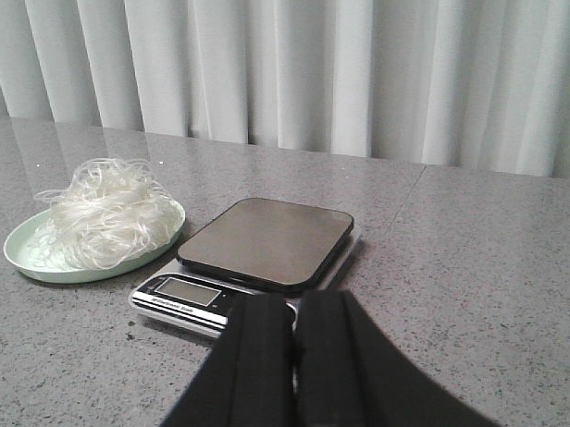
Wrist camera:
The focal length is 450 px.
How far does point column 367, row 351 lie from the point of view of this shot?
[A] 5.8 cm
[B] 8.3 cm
B

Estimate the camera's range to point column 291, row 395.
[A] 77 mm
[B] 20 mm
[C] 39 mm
A

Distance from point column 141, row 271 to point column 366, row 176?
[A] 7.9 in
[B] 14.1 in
B

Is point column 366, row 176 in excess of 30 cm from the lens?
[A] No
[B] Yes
B

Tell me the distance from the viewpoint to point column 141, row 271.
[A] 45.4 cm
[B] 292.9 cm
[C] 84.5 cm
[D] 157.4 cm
A

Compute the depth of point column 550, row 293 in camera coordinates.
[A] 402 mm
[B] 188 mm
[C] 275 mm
A

